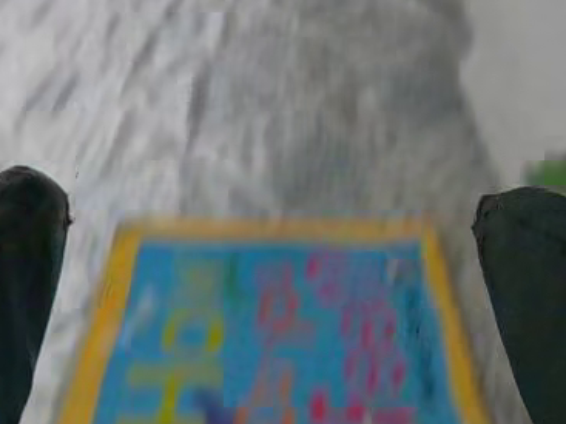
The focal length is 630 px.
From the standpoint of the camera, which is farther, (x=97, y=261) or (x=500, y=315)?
(x=97, y=261)

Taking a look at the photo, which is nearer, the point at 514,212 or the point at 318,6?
the point at 514,212

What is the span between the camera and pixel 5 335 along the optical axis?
74mm

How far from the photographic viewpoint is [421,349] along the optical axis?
0.319m

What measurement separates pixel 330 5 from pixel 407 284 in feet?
1.236

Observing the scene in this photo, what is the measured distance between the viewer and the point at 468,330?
33.2 centimetres

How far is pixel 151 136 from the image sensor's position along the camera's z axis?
47.2 centimetres

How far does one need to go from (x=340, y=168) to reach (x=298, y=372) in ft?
0.547

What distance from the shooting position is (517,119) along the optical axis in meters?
0.326

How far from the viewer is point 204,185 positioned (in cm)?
42.5

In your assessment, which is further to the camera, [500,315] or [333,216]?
[333,216]

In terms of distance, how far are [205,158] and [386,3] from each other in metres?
0.294

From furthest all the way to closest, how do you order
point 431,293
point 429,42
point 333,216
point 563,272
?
point 429,42
point 333,216
point 431,293
point 563,272

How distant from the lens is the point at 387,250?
37.0 cm

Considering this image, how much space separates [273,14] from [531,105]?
1.191ft

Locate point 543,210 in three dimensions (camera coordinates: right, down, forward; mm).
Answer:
(36, 0, 91)

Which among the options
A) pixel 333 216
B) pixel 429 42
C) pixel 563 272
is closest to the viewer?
pixel 563 272

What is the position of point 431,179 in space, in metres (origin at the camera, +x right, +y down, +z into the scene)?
(0.096, -0.022, 0.423)

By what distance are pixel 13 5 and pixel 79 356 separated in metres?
0.525

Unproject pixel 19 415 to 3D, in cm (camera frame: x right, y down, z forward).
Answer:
(-3.4, 2.6, 8.0)

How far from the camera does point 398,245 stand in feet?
1.223

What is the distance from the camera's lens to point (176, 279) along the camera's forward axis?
1.164 ft

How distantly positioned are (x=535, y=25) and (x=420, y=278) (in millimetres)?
149
